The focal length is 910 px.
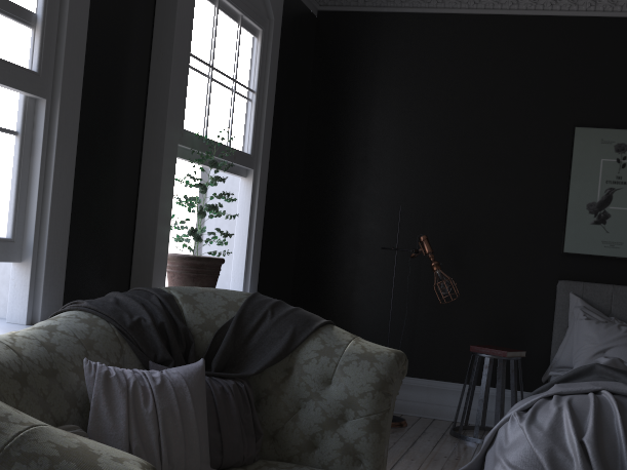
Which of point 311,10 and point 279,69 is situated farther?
point 311,10

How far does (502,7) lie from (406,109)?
1173 mm

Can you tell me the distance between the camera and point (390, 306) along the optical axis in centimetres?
800

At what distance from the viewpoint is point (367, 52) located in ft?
26.8

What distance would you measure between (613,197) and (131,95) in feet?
14.1

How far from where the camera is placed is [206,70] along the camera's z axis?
573 centimetres

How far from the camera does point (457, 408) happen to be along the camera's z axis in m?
7.20

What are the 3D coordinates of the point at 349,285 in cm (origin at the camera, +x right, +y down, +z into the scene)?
(32, 45, 811)

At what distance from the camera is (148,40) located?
16.8ft

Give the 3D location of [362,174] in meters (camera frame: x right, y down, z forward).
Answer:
(0.44, -0.53, 8.12)

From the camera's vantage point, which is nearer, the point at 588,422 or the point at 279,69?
the point at 588,422

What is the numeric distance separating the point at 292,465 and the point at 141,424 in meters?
0.85

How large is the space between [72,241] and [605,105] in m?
4.90

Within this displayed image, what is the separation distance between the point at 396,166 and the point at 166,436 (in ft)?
16.9

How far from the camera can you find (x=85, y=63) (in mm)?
4486

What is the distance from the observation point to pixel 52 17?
13.1 ft

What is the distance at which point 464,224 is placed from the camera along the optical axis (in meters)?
7.86

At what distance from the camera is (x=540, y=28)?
7762 millimetres

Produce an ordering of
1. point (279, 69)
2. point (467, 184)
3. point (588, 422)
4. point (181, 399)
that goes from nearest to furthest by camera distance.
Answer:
point (181, 399) → point (588, 422) → point (279, 69) → point (467, 184)

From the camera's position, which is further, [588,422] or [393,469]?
[393,469]

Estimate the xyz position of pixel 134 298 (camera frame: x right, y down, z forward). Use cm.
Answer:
(-76, 27, 386)

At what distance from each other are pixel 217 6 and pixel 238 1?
0.32m

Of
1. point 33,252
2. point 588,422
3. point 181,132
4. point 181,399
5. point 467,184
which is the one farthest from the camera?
point 467,184
